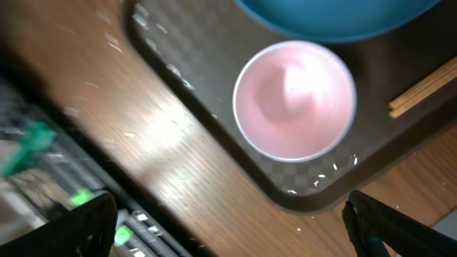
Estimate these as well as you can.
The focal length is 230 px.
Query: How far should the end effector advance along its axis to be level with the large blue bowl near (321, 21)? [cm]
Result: ~16.1 centimetres
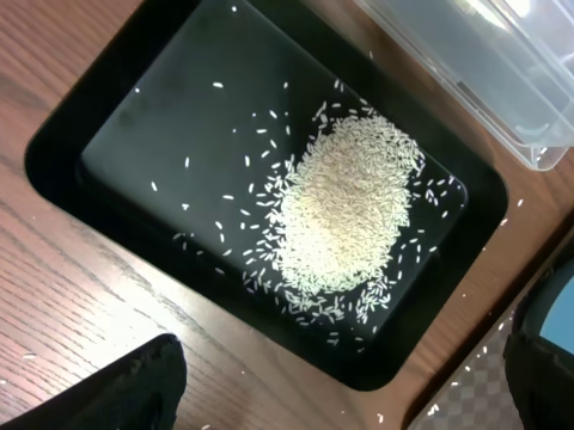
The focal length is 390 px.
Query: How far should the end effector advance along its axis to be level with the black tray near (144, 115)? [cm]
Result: ~19.1 centimetres
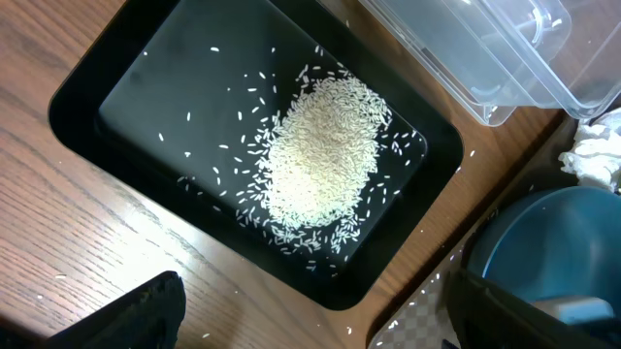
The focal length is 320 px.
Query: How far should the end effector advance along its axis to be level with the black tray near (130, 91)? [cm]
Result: ~17.6 centimetres
